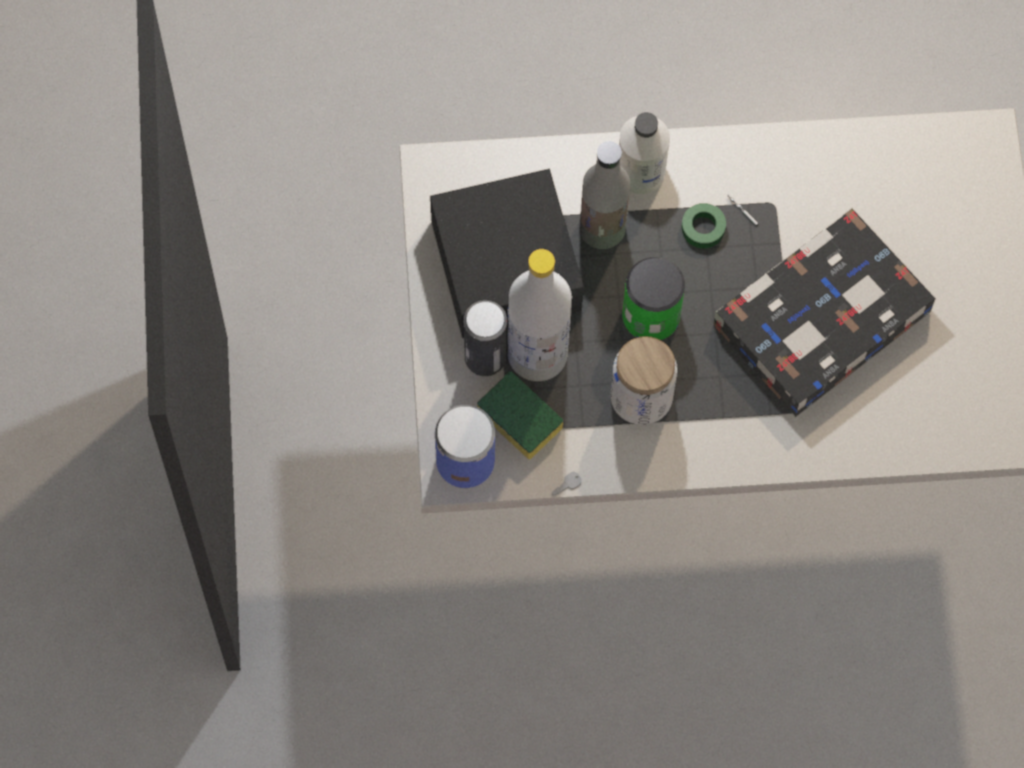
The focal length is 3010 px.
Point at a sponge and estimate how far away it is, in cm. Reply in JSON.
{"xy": [520, 415], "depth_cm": 377.7}
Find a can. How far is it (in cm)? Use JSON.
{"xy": [653, 298], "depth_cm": 374.9}
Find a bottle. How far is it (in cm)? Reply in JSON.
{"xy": [644, 152], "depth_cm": 381.9}
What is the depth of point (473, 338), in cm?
371.1
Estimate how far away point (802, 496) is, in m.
4.487
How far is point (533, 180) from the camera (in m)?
3.836
